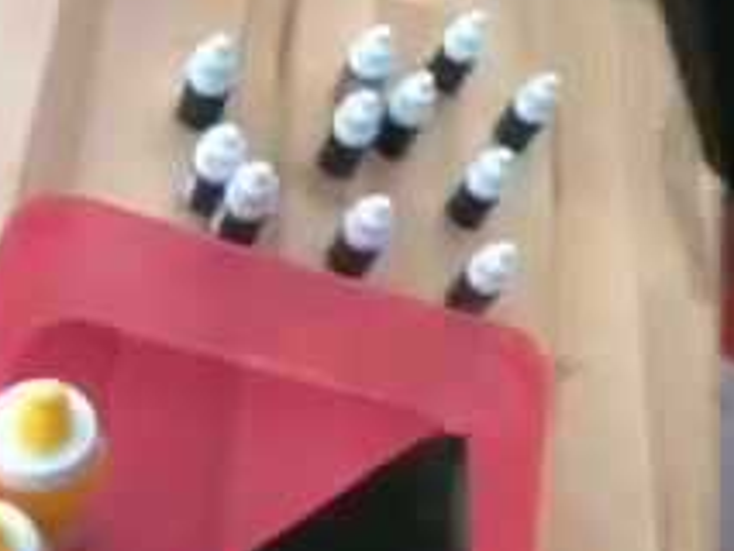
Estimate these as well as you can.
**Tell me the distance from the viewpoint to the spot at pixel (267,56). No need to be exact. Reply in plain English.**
About 520 mm from the camera.

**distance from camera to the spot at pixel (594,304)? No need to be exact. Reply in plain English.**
The camera is 509 mm from the spot at pixel (594,304).

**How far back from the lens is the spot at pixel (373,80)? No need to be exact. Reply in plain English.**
Estimated at 497 mm.

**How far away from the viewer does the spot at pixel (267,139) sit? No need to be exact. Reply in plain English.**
Looks like 499 mm.

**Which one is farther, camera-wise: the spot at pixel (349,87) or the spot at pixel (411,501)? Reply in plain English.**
That would be the spot at pixel (349,87).

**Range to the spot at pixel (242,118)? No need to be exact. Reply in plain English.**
It's 500 mm away.

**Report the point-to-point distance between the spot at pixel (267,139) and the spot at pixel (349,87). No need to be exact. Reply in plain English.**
Just about 43 mm.

